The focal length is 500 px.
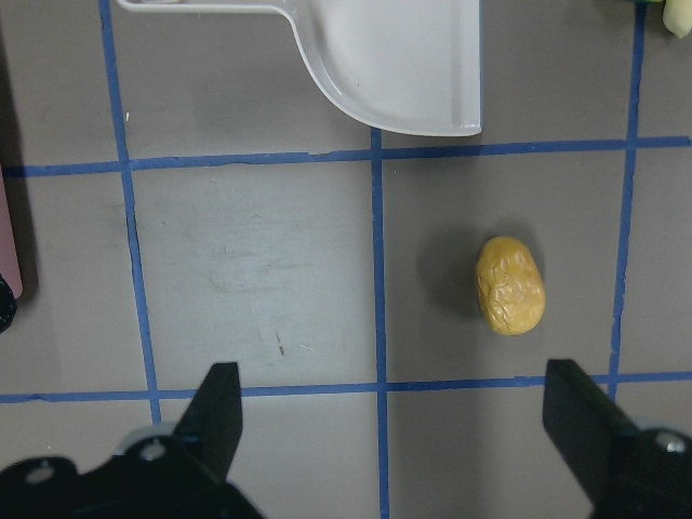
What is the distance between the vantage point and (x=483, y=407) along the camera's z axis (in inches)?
20.01

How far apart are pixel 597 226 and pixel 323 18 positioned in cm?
32.5

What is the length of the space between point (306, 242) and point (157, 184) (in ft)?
0.510

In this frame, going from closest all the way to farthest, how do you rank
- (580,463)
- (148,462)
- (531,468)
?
(148,462)
(580,463)
(531,468)

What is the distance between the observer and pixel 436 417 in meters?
0.510

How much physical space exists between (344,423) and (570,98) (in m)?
0.389

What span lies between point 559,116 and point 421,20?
16.1 cm

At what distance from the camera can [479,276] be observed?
1.512ft

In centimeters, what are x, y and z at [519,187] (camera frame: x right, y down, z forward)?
(16.4, -6.9, 48.6)

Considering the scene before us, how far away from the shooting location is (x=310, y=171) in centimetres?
48.5

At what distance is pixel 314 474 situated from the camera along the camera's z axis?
51.7 cm

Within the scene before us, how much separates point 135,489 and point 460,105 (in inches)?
16.90

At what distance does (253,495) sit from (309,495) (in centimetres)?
5.9

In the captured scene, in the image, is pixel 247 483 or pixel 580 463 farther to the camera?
pixel 247 483

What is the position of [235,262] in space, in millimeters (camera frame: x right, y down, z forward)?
(-114, 4, 495)

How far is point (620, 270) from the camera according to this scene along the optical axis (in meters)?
0.493

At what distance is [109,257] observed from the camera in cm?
49.5

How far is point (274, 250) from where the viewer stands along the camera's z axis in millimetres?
493

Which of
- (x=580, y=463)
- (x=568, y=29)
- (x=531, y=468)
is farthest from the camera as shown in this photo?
(x=531, y=468)

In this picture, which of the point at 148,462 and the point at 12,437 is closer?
the point at 148,462

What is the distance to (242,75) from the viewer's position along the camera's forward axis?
0.476 meters

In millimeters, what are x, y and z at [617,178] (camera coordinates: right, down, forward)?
(259, -77, 484)
